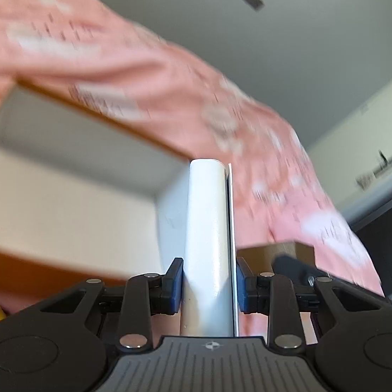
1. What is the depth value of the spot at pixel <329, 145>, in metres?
It's roughly 2.400 m from the lens.
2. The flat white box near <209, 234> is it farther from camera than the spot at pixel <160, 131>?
no
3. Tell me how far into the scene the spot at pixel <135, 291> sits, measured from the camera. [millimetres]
The spot at pixel <135, 291> sits about 90 mm away.
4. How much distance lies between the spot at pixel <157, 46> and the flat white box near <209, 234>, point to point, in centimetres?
Roughly 89.3 cm.
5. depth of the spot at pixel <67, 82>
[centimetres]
Looks like 40.9 cm.
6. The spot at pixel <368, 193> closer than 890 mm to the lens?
no
